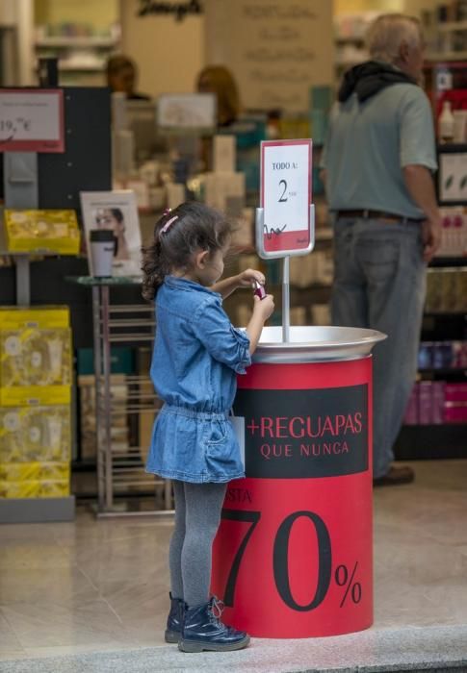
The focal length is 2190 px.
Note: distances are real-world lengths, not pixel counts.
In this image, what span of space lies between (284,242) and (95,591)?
1.53 m

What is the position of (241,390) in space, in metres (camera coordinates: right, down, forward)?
(0.02, 0.15, 5.98)

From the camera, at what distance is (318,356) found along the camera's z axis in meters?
5.88

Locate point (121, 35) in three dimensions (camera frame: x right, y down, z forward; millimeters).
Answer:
(-1271, -3435, 24920)

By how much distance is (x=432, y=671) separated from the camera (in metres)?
5.81

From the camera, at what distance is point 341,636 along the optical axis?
606cm

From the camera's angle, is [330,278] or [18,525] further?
[330,278]

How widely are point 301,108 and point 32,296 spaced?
10121 millimetres

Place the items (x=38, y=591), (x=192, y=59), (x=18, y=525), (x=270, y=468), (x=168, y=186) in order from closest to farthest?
(x=270, y=468)
(x=38, y=591)
(x=18, y=525)
(x=168, y=186)
(x=192, y=59)

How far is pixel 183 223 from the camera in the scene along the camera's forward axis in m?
5.80

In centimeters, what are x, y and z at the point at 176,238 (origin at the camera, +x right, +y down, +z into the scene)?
(-15, -26, 582)

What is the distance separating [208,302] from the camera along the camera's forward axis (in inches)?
226

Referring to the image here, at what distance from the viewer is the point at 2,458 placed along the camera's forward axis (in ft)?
27.9

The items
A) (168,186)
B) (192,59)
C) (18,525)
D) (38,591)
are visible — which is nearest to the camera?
(38,591)

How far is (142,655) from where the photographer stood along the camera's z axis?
19.3 ft

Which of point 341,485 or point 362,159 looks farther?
point 362,159

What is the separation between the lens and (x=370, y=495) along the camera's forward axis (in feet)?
20.3

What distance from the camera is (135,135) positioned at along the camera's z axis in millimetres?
14077

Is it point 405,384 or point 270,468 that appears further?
point 405,384

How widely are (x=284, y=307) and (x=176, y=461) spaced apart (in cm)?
66

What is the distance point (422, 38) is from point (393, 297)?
1128 millimetres

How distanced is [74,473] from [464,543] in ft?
7.97

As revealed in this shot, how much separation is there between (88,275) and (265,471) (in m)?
3.45
